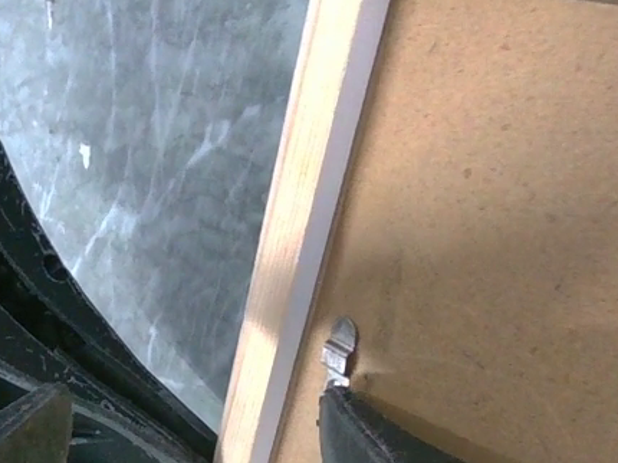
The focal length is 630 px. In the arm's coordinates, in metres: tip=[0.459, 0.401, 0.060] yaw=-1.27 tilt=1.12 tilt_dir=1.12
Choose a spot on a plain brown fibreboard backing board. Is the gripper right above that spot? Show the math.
Plain brown fibreboard backing board: at (569, 275)
Where the gripper would land: (266, 382)
Error right in the image: about 0.067 m
Error up in the image: about 0.035 m
Image right, in the arm's axes = (cos(yaw), sin(yaw)) = (cos(-1.27), sin(-1.27)) = (0.296, -0.955)
Image up, in the arm's axes = (-sin(yaw), cos(yaw)) = (0.955, 0.296)
Move = error right * image right + error up * image up = 0.067 * (0.296, -0.955) + 0.035 * (0.955, 0.296) = (0.053, -0.054) m
Goal = tip + move = (0.459, 0.401) + (0.053, -0.054) = (0.512, 0.347) m
Length of the move = sqrt(0.053^2 + (-0.054)^2) = 0.076 m
Lined up (within 0.02 m)? 0.076 >= 0.02, so no
